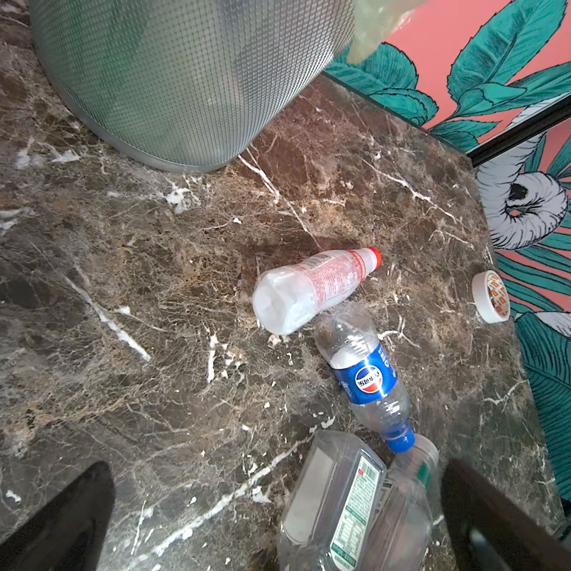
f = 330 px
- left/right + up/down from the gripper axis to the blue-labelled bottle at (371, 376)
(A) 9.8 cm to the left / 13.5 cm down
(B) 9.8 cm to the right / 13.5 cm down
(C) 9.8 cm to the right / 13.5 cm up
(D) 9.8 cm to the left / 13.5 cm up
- B
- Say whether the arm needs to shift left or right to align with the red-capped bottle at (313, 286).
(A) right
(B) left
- A
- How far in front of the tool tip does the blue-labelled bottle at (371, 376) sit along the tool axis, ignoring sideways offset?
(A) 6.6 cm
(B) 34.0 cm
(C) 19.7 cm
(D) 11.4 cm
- C
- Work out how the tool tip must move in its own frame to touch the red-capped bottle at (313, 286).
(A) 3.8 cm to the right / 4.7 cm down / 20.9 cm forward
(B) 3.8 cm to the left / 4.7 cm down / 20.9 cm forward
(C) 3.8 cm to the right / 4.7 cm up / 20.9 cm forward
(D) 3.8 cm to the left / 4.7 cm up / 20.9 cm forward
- A
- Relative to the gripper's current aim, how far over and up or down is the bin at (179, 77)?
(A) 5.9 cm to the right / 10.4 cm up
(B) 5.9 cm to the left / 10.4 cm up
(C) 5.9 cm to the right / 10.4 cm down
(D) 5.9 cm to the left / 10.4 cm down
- B
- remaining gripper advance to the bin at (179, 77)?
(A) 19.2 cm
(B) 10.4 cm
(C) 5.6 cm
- A
